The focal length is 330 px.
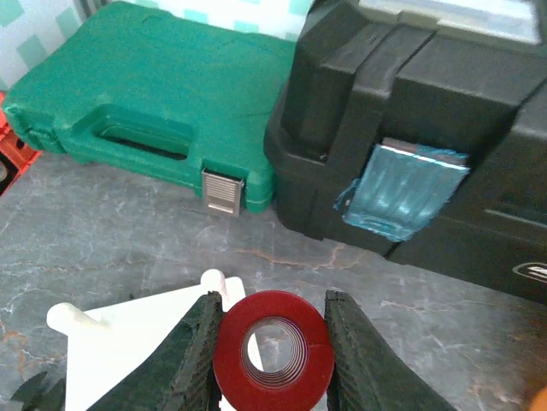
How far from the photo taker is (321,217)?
0.818 feet

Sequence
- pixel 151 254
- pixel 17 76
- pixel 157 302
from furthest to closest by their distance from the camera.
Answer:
pixel 17 76 > pixel 151 254 > pixel 157 302

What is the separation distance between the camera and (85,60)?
31.1cm

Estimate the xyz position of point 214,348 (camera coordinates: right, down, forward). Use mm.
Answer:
(-15, 34, 81)

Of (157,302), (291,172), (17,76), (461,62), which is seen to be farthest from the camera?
(17,76)

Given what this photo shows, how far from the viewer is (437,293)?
269 millimetres

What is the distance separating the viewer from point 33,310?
24.2cm

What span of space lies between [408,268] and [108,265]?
0.24 meters

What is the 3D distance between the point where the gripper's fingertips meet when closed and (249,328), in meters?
0.01

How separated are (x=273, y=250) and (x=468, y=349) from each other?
0.547 feet

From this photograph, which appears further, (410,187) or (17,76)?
(17,76)

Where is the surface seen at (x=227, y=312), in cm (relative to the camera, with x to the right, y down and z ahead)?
(-1.4, 2.7, 8.8)

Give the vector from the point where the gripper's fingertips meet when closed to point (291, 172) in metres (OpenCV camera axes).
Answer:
(0.007, -0.055, 0.102)

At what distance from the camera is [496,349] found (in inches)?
9.76

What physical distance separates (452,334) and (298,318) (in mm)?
218

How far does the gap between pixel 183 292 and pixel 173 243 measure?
1.97 inches

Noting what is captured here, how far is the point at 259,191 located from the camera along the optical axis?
0.859 ft

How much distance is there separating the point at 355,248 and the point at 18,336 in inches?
10.31

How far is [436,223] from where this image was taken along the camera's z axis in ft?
0.68

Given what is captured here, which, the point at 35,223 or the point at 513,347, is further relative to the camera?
the point at 35,223

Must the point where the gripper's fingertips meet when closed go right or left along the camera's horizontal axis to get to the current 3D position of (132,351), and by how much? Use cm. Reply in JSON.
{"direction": "left", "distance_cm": 9.8}

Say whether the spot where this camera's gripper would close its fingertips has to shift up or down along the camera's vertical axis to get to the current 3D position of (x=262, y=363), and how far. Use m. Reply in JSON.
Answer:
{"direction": "down", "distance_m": 0.074}

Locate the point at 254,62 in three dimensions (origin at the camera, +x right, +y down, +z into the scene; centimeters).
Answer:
(-2.4, -14.1, 31.9)

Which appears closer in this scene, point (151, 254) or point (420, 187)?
point (420, 187)

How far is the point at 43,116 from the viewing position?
27.5 centimetres

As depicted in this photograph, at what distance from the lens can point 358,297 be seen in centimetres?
26.4

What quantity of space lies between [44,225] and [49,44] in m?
0.21
